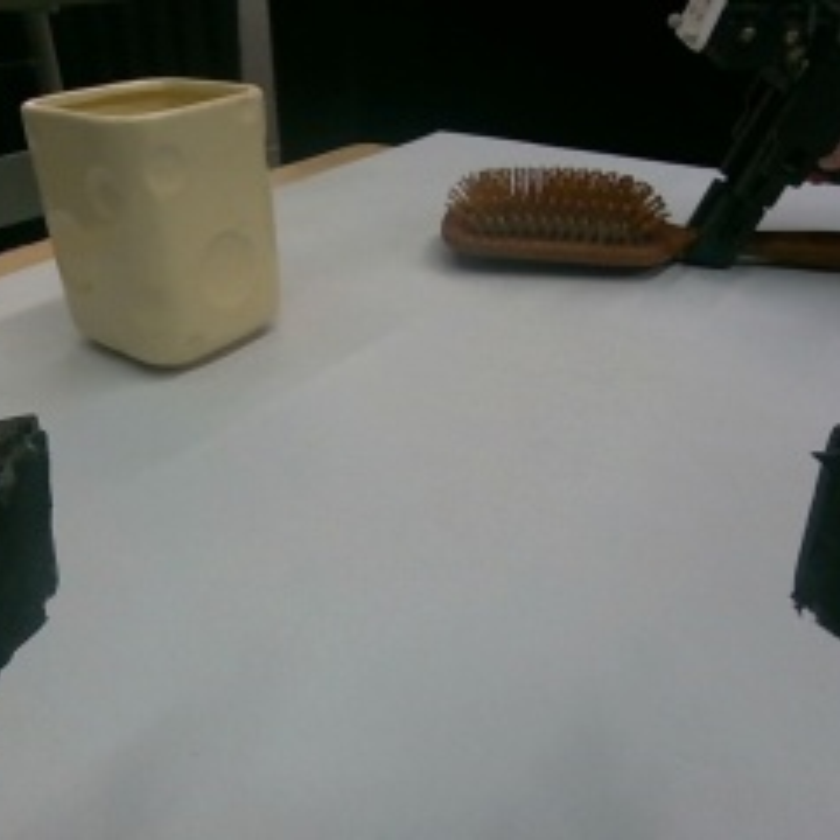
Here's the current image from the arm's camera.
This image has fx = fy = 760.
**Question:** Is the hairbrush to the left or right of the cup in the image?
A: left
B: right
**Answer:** B

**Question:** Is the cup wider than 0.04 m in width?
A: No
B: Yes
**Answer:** B

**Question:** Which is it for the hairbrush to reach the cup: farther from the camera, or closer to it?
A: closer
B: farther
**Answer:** A

